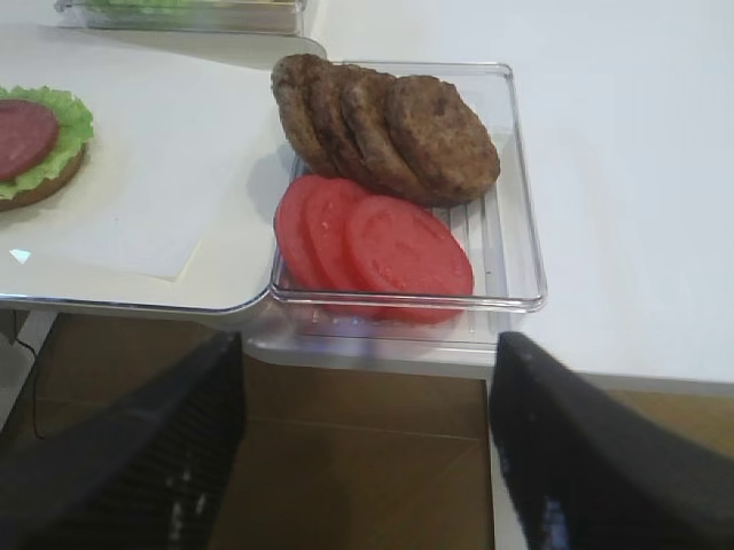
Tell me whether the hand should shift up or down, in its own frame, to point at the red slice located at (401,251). Move down.
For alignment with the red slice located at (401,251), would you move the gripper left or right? Right.
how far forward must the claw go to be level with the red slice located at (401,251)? 7.1 inches ahead.
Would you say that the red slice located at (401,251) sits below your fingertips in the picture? No.
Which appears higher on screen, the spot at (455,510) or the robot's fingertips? In the camera image, the robot's fingertips appear higher than the spot at (455,510).
